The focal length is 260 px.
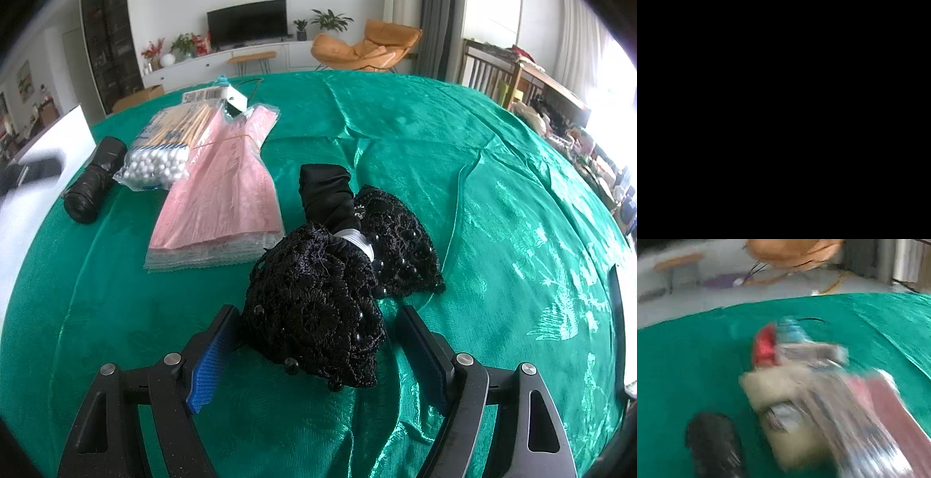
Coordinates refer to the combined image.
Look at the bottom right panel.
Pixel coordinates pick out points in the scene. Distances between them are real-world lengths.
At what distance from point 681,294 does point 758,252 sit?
35.61 inches

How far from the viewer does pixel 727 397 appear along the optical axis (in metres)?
0.291

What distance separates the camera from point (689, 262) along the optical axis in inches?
89.15

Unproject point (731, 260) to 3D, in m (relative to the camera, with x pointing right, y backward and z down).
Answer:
(-0.505, -2.544, -1.055)

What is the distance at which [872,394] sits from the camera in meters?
0.260

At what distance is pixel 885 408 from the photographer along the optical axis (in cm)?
24.4

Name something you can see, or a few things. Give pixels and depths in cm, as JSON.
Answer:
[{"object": "black roll", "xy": [721, 476], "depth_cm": 16.4}]

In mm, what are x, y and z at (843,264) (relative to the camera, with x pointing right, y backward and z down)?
(664, -2686, -1070)

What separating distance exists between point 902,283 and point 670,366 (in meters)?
2.451

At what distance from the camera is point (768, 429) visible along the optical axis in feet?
0.735

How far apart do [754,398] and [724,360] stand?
0.393 feet

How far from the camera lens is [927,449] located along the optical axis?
20.3cm

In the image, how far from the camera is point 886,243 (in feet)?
7.175

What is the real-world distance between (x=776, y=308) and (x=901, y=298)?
31.7 cm

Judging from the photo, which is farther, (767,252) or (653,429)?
(767,252)

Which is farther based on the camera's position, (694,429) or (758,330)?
(758,330)

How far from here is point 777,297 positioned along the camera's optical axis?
199.5 cm

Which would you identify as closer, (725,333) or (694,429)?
(694,429)
